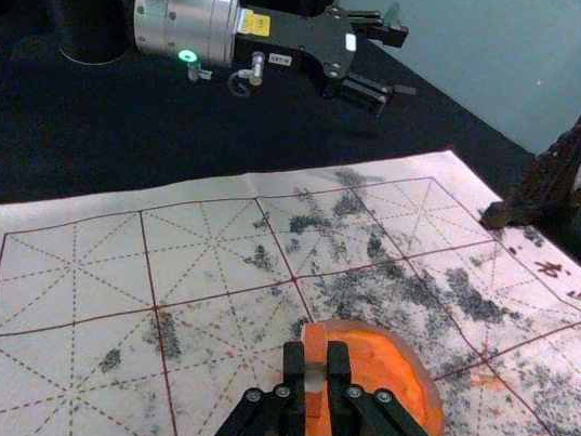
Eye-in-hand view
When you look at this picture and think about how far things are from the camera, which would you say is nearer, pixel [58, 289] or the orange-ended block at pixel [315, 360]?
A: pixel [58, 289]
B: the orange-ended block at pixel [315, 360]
B

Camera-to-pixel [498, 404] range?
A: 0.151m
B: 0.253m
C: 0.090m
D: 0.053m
B

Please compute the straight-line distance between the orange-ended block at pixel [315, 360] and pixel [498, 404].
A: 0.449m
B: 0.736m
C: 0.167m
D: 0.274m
C

